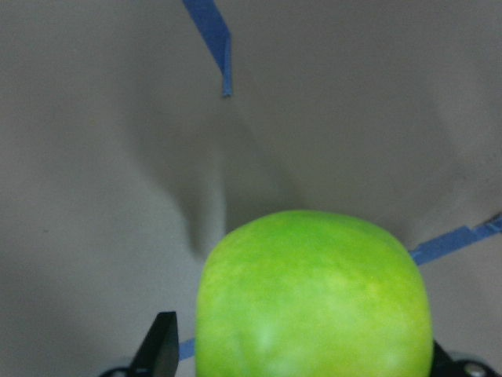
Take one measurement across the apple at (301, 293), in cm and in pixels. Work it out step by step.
True span: about 9.4 cm
Edge pixels: (198, 293), (426, 293)
Span in pixels = 426 - 198 = 228 px
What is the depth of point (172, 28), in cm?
13.5
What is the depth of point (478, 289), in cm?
16.2
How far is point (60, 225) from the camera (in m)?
0.168
